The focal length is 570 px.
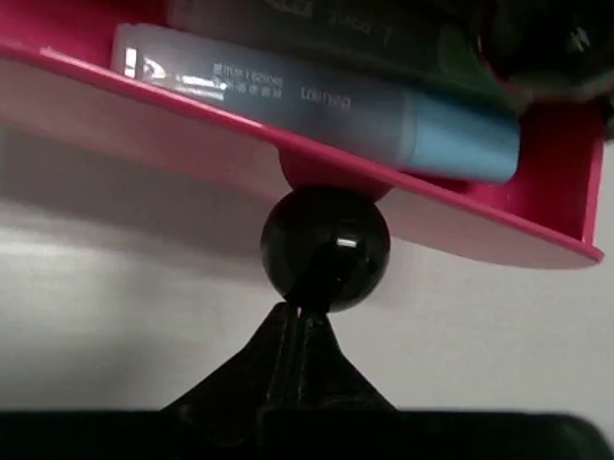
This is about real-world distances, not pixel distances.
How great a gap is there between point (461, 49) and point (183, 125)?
3.28 inches

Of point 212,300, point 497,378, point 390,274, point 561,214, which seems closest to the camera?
point 561,214

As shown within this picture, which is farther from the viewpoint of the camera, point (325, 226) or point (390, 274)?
point (390, 274)

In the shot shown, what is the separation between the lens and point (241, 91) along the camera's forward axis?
0.424ft

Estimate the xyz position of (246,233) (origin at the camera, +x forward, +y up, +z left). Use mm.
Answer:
(230, -2, 24)

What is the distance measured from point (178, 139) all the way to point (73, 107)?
0.068ft

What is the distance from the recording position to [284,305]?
0.144m

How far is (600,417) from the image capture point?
33.7cm

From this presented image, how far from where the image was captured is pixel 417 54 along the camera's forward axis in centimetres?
14.7

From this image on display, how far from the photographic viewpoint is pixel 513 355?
30.2cm

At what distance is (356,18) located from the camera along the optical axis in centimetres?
14.1

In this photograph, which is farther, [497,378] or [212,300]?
[497,378]

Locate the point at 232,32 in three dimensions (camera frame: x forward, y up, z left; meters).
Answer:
(0.132, 0.045, 0.017)

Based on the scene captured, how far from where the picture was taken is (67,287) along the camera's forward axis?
196 mm

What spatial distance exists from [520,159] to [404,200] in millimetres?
73

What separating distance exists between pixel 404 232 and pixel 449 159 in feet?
0.082

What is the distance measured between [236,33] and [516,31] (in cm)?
6.4

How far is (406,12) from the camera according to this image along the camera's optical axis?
0.479 feet

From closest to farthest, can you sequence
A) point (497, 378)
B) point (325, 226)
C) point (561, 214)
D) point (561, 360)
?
point (325, 226)
point (561, 214)
point (497, 378)
point (561, 360)

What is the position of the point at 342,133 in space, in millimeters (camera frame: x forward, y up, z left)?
(138, 23, -9)

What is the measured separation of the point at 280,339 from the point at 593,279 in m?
0.290

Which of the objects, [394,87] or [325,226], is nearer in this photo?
[325,226]

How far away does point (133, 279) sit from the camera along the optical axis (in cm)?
20.7
